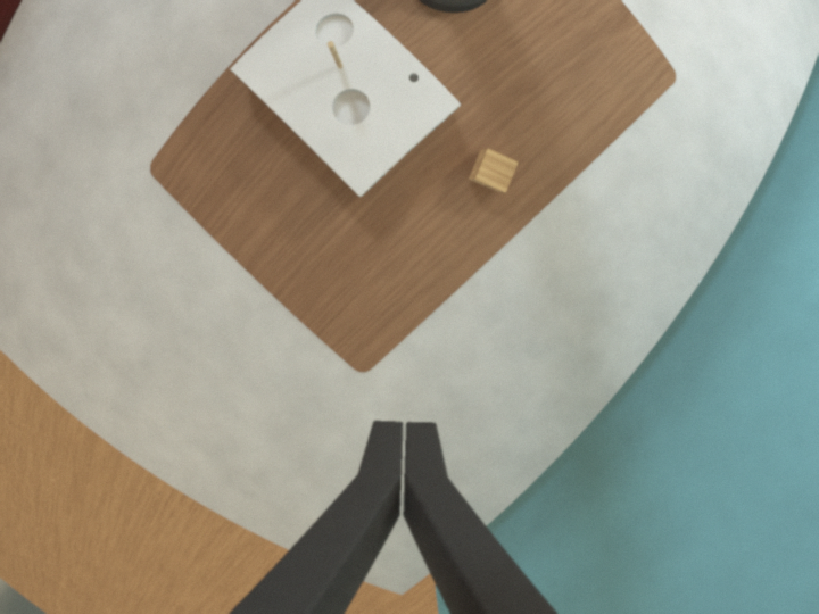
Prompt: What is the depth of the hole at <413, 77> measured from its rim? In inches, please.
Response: 0.4 in

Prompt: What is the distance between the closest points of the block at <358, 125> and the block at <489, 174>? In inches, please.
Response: 1.7 in

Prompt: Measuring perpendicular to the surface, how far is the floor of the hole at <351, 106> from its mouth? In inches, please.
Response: 0.4 in

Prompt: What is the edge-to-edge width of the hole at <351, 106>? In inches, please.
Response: 1.2 in

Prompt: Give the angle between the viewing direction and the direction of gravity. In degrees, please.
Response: 18 degrees

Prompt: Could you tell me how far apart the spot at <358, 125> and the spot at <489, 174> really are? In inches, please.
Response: 4.6 in

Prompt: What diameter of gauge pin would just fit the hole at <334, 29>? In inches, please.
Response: 1.2 in

